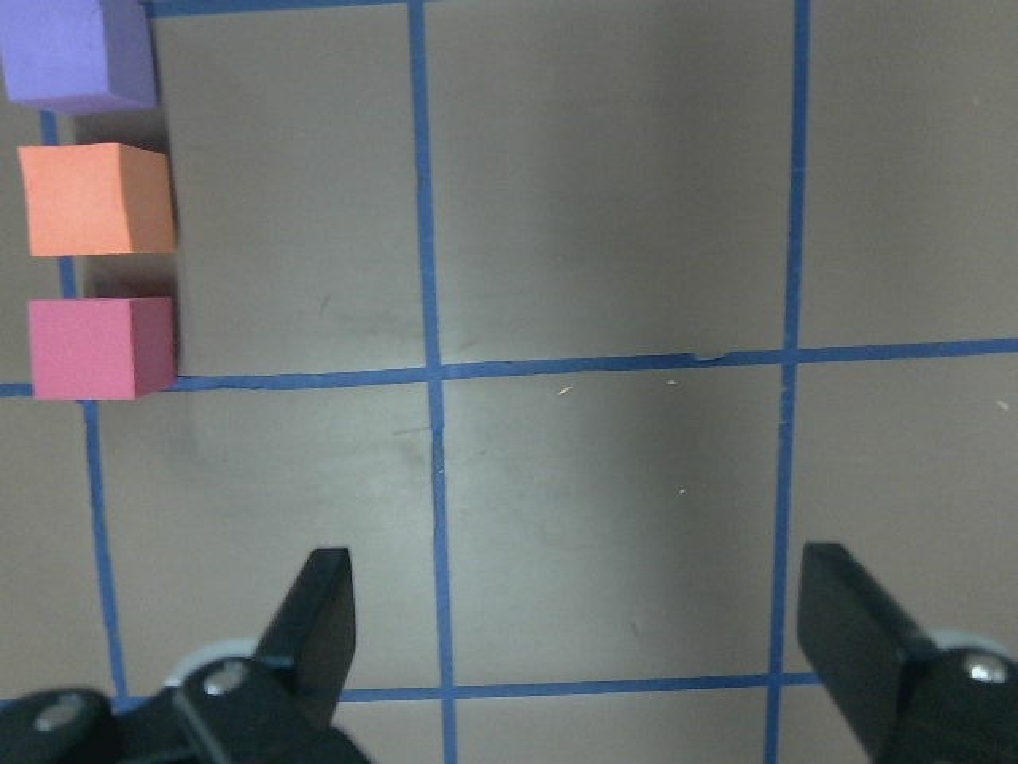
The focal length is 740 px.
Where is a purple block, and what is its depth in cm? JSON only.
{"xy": [75, 54], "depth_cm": 41.0}
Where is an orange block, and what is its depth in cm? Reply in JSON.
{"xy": [97, 198], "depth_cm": 42.3}
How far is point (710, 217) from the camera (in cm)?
48.4
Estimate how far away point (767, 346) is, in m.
0.500
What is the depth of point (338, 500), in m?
0.520
